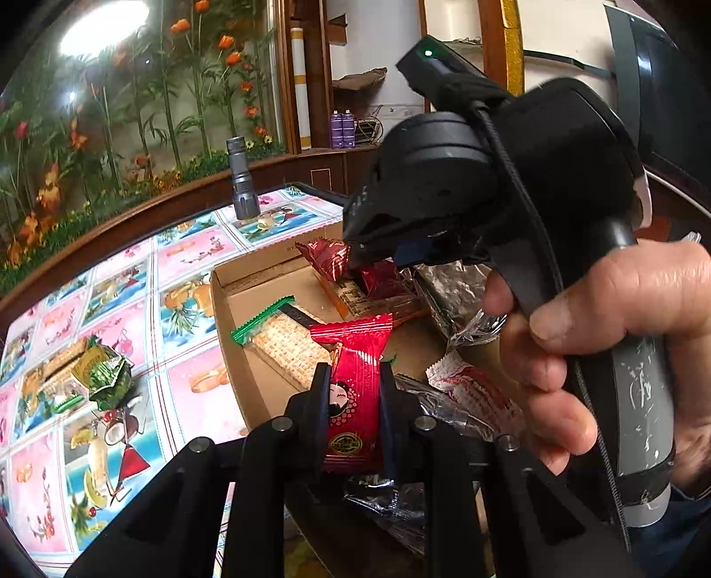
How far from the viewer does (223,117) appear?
3.300ft

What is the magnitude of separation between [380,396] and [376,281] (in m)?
0.11

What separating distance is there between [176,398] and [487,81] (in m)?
0.26

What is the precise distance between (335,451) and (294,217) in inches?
15.94

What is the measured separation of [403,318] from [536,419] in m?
0.14

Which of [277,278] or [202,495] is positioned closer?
[202,495]

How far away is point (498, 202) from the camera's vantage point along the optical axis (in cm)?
7.1

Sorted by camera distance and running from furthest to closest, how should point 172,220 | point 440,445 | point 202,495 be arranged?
point 172,220 → point 440,445 → point 202,495

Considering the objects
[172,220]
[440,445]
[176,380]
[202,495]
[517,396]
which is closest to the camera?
[202,495]

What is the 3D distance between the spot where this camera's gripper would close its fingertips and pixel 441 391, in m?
0.06

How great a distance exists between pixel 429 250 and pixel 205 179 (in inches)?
48.50

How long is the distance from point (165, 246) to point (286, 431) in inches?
18.66

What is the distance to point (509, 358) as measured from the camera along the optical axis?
0.272ft

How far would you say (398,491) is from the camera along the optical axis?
0.321 ft

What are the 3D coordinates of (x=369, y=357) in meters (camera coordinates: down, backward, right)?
(0.027, -0.124, 0.007)

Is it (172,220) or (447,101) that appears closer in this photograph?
(447,101)

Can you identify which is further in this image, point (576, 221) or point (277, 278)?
point (277, 278)

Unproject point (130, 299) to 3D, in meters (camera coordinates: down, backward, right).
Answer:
(0.001, -0.277, -0.301)

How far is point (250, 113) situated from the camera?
3.540ft

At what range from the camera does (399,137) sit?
0.07 meters

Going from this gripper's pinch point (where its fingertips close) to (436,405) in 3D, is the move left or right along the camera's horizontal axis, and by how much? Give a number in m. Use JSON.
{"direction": "right", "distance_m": 0.044}

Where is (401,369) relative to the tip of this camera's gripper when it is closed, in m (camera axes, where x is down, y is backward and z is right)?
(0.013, -0.048, 0.032)

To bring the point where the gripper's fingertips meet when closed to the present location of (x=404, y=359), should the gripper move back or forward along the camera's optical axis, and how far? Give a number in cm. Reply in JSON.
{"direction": "forward", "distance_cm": 5.4}

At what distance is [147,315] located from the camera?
0.814ft

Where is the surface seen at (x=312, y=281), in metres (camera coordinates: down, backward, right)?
(-0.018, -0.275, -0.042)

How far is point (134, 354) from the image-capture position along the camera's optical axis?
0.20 metres

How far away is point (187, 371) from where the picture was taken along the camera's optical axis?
7.43 inches
